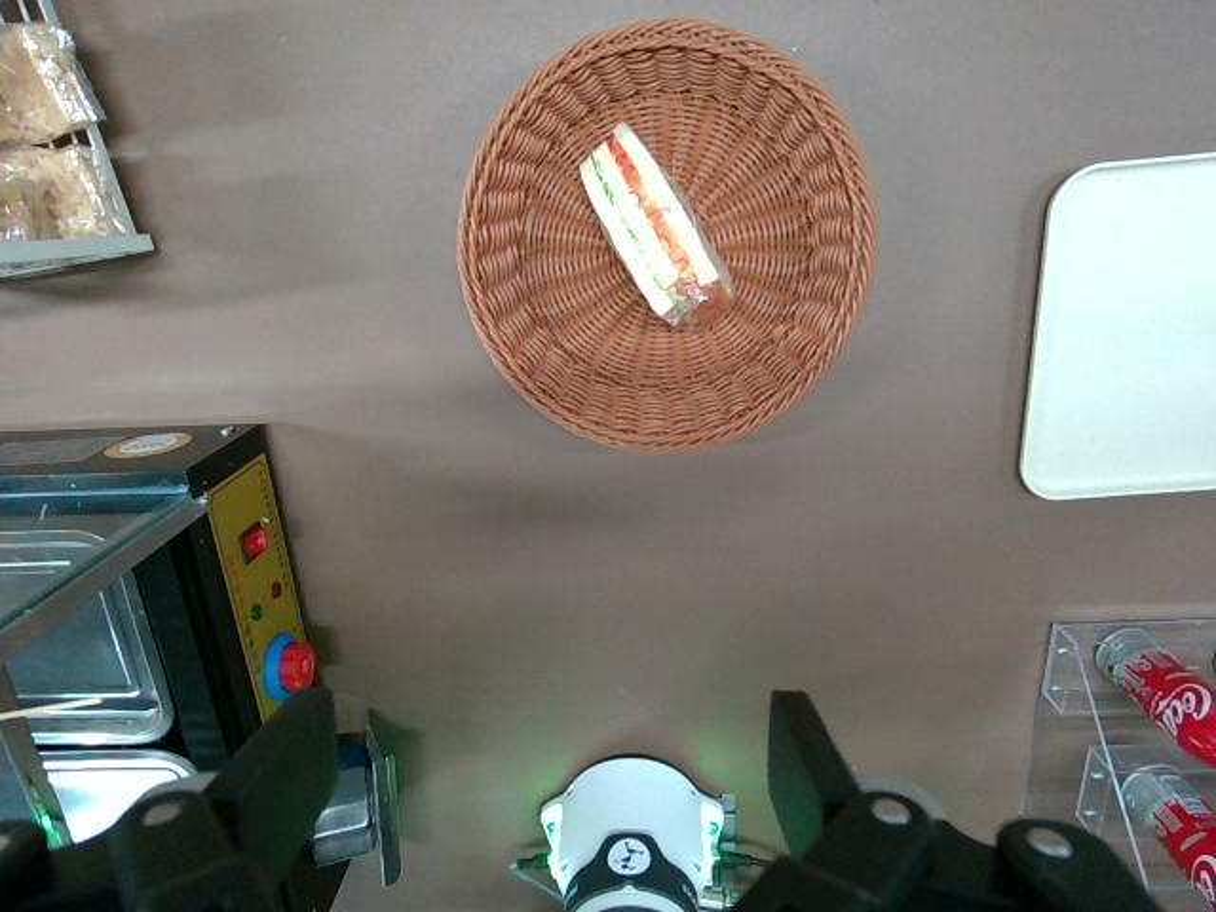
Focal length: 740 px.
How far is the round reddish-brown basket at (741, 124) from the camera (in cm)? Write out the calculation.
Real size ~ 29.0 cm
Opposite edges: (570, 429), (763, 43)
Size in the image = sqrt((763 - 570)**2 + (429 - 43)**2) = 432 px
Distance from the camera = focal length * real size / size in the image = 740 * 29.0 / 432 = 49.7 cm
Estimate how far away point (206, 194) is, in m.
0.567
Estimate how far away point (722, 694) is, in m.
0.711
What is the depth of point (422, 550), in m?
0.668
